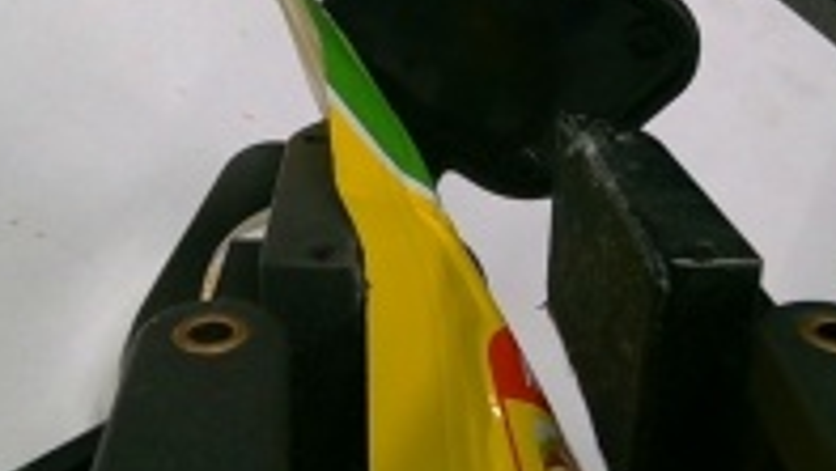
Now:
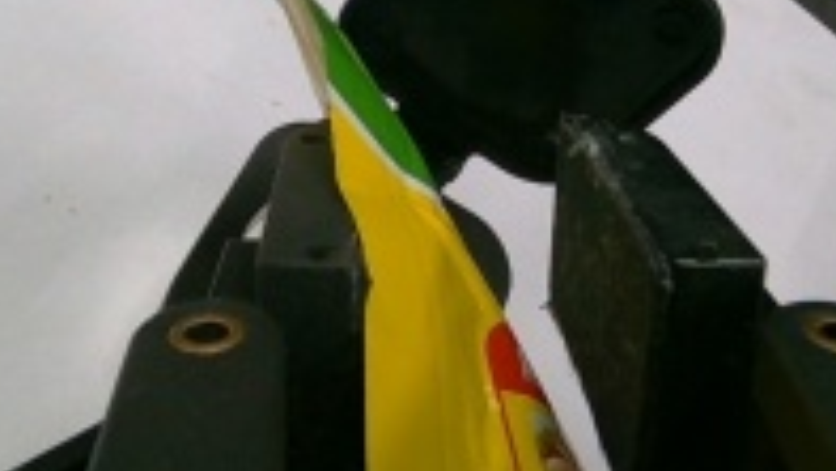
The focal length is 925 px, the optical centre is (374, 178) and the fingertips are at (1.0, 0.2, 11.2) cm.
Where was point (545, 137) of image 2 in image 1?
[519, 151]
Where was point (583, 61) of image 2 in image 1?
[557, 74]
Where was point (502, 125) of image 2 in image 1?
[477, 138]
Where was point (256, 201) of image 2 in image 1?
[240, 212]
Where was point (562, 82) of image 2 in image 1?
[537, 94]
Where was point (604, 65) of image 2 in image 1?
[579, 78]
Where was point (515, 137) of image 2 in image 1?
[490, 152]
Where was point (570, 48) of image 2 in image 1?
[544, 61]
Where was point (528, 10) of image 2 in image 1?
[498, 25]
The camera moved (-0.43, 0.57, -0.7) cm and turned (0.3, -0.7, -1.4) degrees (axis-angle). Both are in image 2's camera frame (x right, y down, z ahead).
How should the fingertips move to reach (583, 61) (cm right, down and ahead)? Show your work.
Match in image 1: (557, 74)
Lens distortion: small
Without the rotation = (557, 74) rotated by (-0.3, 0.7, 1.4) degrees = (571, 83)
Parallax in y = 83 - 61 = 22 px
Pixels from centre = 83 - 178 = -95 px
Depth = (focal length × move down - pixels from centre × move ahead) / parallax = (925 × 0.57 - (-95) × (-0.7)) / 22 = (527.25 - 66.5) / 22 = 460.75 / 22 = 20.9 cm
Right of the camera = (x - centre x) × depth / focal length = (583 - 374) × 20.9 / 925 = 4.7 cm
Down from the camera = (y - centre y) × depth / focal length = (61 - 178) × 20.9 / 925 = -2.6 cm
From the fingertips = (right, down, depth) - fingertips = (4.7, -2.6, 20.9) - (1.0, 0.2, 11.2) = (3.7, -2.8, 9.7) cm
If I closed now, would that point be between the fingertips? no
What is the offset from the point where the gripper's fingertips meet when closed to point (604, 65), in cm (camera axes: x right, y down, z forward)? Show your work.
Match in image 1: (579, 78)
Lens distortion: small
Without the rotation = (579, 78) rotated by (-0.3, 0.7, 1.4) degrees = (593, 88)
Parallax in y = 88 - 65 = 23 px
Pixels from centre = 88 - 178 = -90 px
Depth = (focal length × move down - pixels from centre × move ahead) / parallax = (925 × 0.57 - (-90) × (-0.7)) / 23 = (527.25 - 63) / 23 = 464.25 / 23 = 20.2 cm
Right of the camera = (x - centre x) × depth / focal length = (604 - 374) × 20.2 / 925 = 5.0 cm
Down from the camera = (y - centre y) × depth / focal length = (65 - 178) × 20.2 / 925 = -2.5 cm
From the fingertips = (right, down, depth) - fingertips = (5.0, -2.5, 20.2) - (1.0, 0.2, 11.2) = (4.0, -2.7, 9.0) cm
If I closed now, would that point be between the fingertips? no
